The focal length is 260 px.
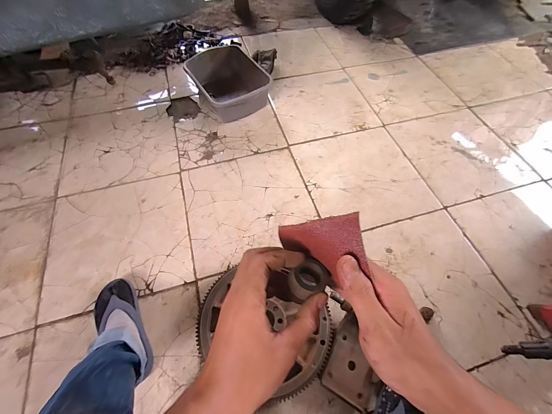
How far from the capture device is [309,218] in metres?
0.835

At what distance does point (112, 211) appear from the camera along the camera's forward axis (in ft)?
2.787

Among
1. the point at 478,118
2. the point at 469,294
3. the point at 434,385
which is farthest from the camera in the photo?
the point at 478,118

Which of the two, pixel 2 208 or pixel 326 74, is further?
pixel 326 74

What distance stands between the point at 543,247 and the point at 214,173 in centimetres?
105.8

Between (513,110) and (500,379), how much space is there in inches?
41.61

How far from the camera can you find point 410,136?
3.342ft

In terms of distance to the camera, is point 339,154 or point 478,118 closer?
point 339,154

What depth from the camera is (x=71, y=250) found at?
2.513 ft

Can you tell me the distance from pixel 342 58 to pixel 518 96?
0.780 meters

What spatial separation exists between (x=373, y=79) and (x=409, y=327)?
50.23 inches

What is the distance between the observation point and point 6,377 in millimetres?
603

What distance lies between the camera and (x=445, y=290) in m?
0.727

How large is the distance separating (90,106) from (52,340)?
912 mm

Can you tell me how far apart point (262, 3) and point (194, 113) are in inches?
37.88

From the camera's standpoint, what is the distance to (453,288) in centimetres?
73.3

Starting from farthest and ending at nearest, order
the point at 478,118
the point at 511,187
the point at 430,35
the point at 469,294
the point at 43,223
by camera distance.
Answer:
1. the point at 430,35
2. the point at 478,118
3. the point at 511,187
4. the point at 43,223
5. the point at 469,294

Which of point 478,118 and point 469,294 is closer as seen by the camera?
point 469,294

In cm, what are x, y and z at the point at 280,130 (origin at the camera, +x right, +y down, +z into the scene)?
(1.6, -29.9, 102.9)

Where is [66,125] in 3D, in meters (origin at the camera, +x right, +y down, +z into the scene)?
(-0.822, -0.321, 1.033)

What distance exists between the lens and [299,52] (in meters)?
1.297

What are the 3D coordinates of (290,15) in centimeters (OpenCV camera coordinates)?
(8.1, -109.5, 150.4)

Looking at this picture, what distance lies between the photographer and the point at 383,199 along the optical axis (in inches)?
35.18
